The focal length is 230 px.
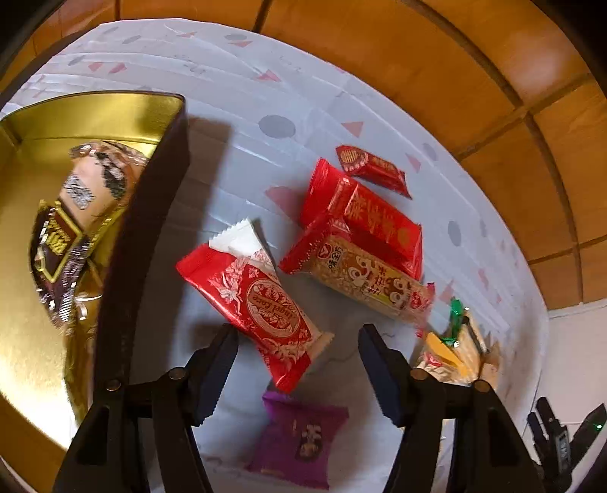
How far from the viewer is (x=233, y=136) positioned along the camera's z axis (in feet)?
0.50

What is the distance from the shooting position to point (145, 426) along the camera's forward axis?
93mm

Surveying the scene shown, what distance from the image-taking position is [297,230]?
15.3 cm

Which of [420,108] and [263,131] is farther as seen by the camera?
[420,108]

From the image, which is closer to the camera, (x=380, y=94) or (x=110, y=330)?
(x=110, y=330)

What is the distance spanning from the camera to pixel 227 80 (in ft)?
0.54

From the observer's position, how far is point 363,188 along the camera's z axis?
167mm

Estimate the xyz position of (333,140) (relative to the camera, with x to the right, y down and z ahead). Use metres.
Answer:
(0.030, -0.110, 0.183)

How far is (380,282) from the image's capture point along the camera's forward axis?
0.14 m

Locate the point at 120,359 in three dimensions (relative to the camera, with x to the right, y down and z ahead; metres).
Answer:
(-0.088, 0.047, 0.083)

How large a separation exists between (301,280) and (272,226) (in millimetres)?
39

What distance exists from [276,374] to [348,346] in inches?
2.28

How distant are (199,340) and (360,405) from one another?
0.12 metres

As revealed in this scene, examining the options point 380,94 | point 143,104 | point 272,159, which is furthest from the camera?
point 380,94

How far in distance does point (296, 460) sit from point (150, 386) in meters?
0.09

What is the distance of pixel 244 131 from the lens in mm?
157

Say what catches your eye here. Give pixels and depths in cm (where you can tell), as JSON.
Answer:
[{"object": "gold tin", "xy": [99, 114]}, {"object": "yellow packet", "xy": [452, 358], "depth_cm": 15.7}, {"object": "small red sweet", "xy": [372, 169], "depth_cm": 17.3}, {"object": "peanut bar", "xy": [364, 277], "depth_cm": 13.5}, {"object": "purple packet", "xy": [300, 440], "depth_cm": 10.1}]

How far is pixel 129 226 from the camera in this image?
78 mm
